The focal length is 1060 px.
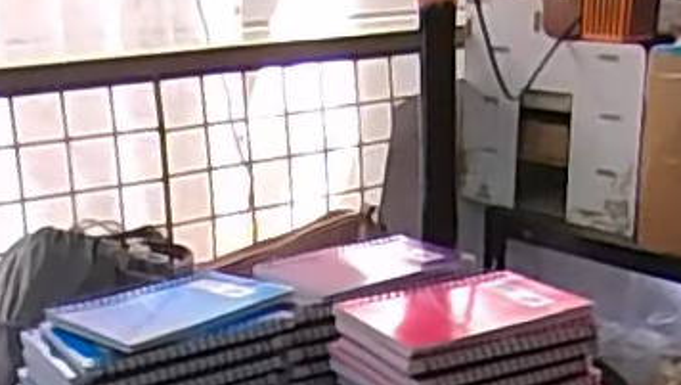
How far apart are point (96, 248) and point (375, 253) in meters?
0.35

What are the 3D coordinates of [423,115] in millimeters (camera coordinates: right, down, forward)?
(97, -90, 1261)

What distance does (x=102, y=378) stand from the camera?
22.59 inches

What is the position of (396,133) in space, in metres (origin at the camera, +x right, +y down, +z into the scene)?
(0.067, -0.071, 1.281)

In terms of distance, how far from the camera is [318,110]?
50.61 inches

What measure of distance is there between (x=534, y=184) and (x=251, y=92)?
37.2 centimetres

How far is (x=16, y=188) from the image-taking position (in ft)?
3.54

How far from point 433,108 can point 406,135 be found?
6.6 cm

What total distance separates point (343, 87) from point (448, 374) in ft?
2.52

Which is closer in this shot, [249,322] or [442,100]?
[249,322]

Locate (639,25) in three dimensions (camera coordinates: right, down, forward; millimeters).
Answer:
(347, -193, 1261)

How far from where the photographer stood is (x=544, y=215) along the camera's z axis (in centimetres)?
128.6

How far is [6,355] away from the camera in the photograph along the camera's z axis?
969 millimetres

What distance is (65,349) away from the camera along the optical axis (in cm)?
61.3

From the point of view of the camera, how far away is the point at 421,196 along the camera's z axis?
1296mm

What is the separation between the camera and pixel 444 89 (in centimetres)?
119.5

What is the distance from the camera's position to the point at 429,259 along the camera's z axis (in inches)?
29.10

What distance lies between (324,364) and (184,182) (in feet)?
1.89

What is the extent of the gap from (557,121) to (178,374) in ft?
2.62
